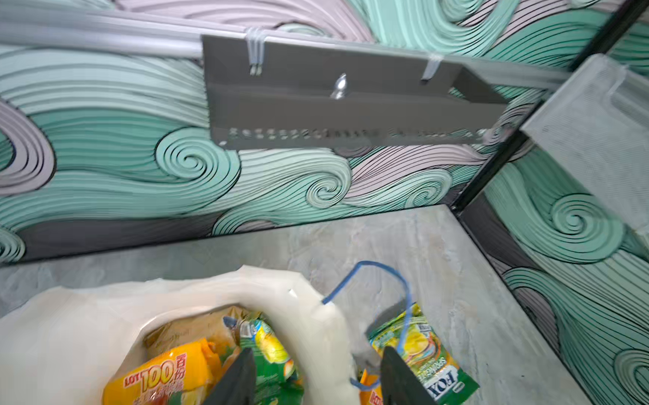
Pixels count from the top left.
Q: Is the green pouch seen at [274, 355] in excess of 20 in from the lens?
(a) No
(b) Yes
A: (a) No
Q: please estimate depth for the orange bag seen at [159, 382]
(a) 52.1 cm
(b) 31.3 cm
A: (b) 31.3 cm
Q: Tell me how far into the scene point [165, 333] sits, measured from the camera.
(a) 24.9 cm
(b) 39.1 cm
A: (b) 39.1 cm
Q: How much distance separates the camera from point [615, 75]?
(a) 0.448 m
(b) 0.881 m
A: (a) 0.448 m
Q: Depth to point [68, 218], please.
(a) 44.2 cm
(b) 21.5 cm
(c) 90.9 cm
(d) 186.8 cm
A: (a) 44.2 cm
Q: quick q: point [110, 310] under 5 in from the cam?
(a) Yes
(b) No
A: (b) No
